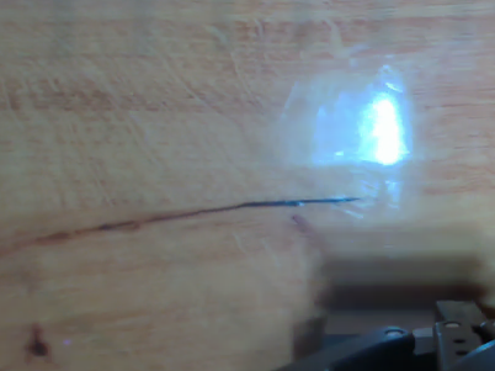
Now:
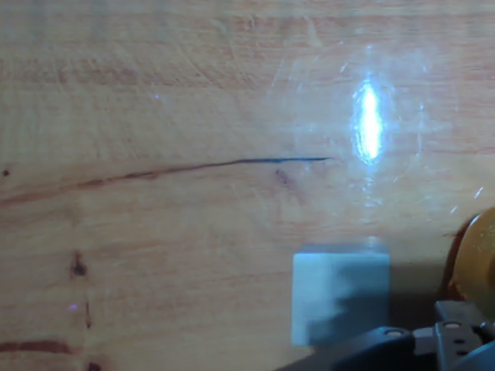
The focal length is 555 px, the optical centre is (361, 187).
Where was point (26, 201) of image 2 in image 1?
out of view
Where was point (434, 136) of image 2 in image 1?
[492, 168]
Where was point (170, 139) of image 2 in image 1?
[155, 179]
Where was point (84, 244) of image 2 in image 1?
[45, 316]
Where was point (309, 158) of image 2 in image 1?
[334, 199]
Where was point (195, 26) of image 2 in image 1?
[185, 34]
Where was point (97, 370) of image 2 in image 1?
out of view
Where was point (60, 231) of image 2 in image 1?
[15, 299]
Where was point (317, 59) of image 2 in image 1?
[341, 74]
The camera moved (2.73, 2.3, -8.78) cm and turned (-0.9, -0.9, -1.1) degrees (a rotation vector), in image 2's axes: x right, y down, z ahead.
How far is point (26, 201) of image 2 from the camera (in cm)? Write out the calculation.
Same point in image 1: out of view, so can't triangulate
Depth ≈ 40.6 cm
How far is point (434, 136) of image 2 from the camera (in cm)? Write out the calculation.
Same point in image 1: (492, 168)
Lens distortion: small
Without the rotation = (492, 168) rotated by (0.9, 0.9, 1.1) degrees = (502, 162)
Disparity in x = 502 - 434 = 68 px
Pixels from centre = 502 - 361 = 141 px
Depth = (focal length * move right - pixels from centre * move ahead) / disparity = (555 * 2.73 - 141 * (-8.78)) / 68 = (1515.15 - (-1237.98)) / 68 = 2753.13 / 68 = 40.5 cm
